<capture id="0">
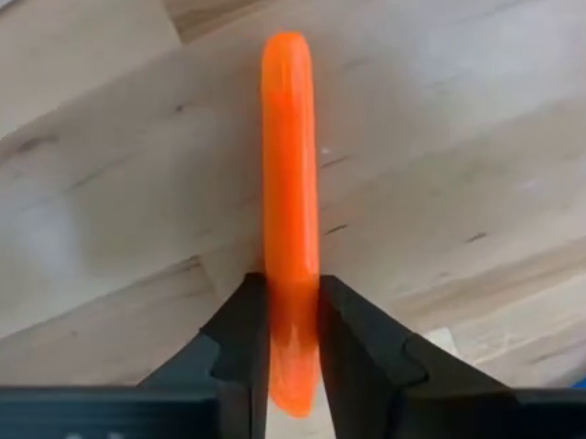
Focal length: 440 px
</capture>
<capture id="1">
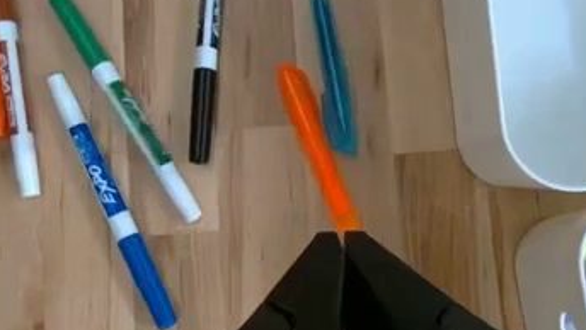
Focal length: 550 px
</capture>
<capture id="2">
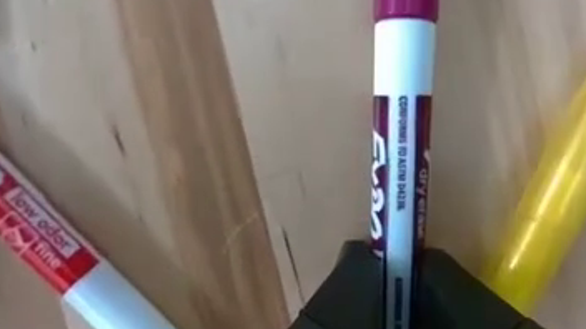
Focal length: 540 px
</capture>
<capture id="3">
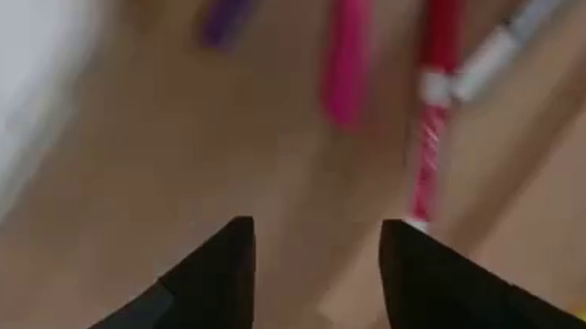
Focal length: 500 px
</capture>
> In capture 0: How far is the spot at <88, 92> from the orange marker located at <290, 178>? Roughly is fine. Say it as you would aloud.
Forty-five millimetres
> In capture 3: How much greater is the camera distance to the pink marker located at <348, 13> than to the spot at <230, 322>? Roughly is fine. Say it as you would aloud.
One hundred twenty millimetres
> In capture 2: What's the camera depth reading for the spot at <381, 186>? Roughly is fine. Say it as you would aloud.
Ninety-two millimetres
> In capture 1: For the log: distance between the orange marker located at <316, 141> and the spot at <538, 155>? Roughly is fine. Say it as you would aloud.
One hundred eight millimetres
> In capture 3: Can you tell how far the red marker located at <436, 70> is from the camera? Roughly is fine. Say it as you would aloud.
Two hundred four millimetres
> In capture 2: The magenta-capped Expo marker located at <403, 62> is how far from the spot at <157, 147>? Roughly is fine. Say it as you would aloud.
Fifty millimetres
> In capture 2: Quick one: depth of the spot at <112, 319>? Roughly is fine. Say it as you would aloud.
One hundred four millimetres
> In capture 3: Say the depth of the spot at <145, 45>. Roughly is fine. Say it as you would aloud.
One hundred ninety-eight millimetres
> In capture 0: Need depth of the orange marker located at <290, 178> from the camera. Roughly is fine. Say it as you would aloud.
Eighty-eight millimetres
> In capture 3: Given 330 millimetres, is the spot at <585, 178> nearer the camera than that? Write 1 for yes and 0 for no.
1
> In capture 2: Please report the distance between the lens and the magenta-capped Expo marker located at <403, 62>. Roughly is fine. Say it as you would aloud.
Eighty-nine millimetres
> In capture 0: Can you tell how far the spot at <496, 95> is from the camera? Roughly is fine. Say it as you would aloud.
Ninety-three millimetres
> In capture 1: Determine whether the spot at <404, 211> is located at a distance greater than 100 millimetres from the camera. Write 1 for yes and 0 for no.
1
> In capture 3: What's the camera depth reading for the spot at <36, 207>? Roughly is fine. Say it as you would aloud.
Two hundred eight millimetres
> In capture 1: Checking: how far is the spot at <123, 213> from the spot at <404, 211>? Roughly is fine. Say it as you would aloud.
One hundred thirty-five millimetres
